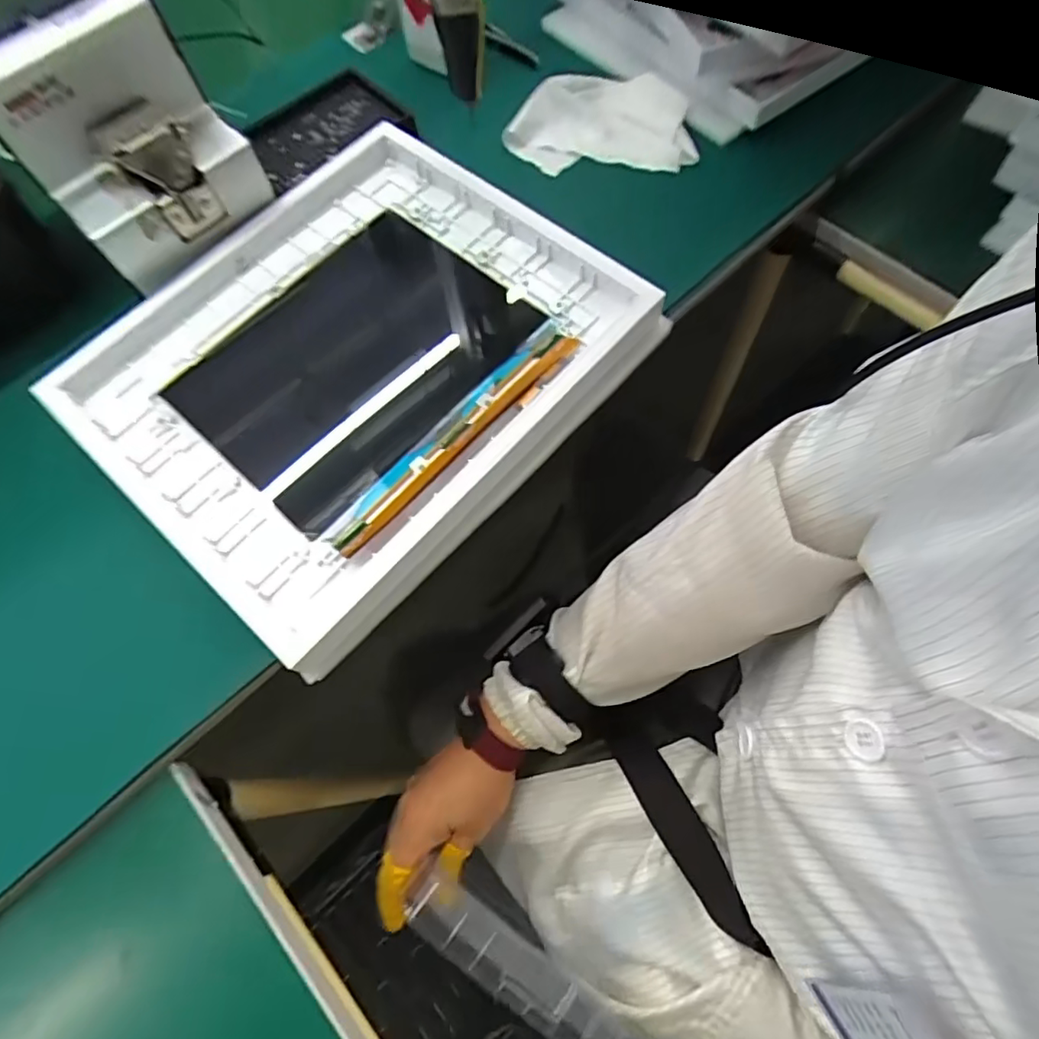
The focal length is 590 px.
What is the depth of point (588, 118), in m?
0.475
